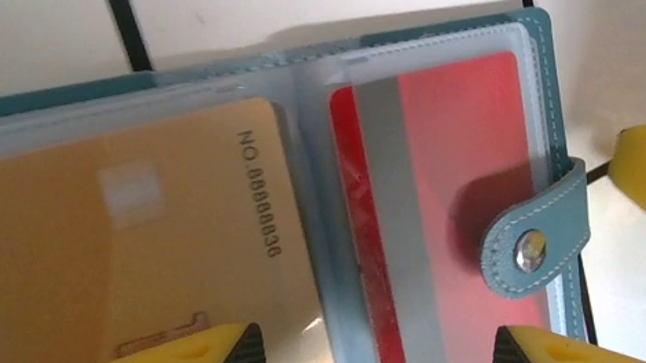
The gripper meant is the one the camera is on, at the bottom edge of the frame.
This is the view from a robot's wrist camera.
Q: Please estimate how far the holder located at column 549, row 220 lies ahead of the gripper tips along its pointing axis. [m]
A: 0.04 meters
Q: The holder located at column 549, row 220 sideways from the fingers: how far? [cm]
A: 4 centimeters to the right
